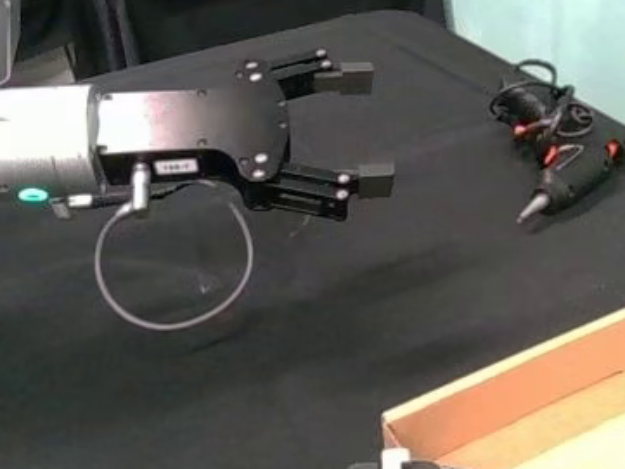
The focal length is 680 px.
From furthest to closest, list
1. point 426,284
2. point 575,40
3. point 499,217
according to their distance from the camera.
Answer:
point 575,40 → point 499,217 → point 426,284

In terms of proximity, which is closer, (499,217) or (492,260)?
(492,260)

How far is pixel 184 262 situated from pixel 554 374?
244 mm

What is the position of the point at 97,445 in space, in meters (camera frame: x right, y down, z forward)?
(-0.106, 0.104, 0.339)

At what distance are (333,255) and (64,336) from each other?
17.0 centimetres

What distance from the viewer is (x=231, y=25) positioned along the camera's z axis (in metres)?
1.125

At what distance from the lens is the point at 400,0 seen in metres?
1.222

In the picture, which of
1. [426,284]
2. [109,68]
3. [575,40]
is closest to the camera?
[426,284]

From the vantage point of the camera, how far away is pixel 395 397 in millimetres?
343

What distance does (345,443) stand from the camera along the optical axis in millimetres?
323

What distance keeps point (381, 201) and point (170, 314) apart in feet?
0.557

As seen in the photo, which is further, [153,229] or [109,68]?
[109,68]

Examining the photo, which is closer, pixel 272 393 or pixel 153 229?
pixel 272 393

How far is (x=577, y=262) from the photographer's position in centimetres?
41.2

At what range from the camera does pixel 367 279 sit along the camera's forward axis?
41.9 centimetres

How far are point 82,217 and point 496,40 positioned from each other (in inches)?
33.93

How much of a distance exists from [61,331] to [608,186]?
0.375 m

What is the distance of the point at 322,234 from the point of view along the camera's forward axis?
1.512ft

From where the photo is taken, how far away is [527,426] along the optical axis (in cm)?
31.7

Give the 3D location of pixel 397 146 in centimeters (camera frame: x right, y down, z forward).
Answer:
(6.9, -7.1, 54.7)

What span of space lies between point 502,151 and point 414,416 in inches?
11.64

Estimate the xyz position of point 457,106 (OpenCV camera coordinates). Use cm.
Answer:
(12.8, -11.2, 59.2)

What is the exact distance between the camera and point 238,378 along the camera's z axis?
36.5 cm
